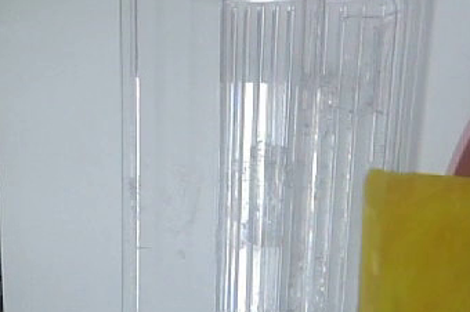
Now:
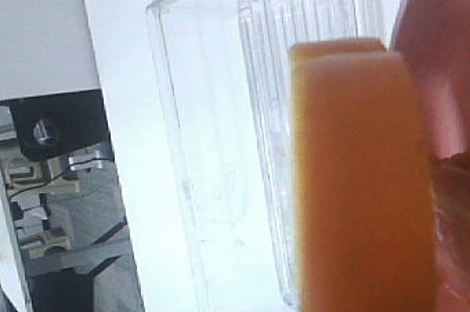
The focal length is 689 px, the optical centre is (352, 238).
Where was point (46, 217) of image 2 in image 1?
out of view
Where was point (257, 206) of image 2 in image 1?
[207, 216]
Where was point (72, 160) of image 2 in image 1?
out of view
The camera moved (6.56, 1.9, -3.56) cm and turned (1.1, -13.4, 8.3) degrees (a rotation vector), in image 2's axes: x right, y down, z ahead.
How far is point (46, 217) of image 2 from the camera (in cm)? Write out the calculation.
In image 1: out of view, so can't triangulate
Estimated depth ≈ 440.1 cm
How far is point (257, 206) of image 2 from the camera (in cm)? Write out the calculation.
In image 1: (207, 216)
Lens distortion: small
Without the rotation = (207, 216) rotated by (-1.1, 13.4, -8.3) degrees = (369, 239)
Shift in x = 369 − 257 = 112 px
Pixels from centre = 369 − 352 = 17 px
Depth = (focal length × move right − pixels from centre × move ahead) ÷ shift = (689 × 6.56 − 17 × (-3.56)) ÷ 112 = (4519.84 − (-60.52)) ÷ 112 = 4580.36 ÷ 112 = 40.9 cm
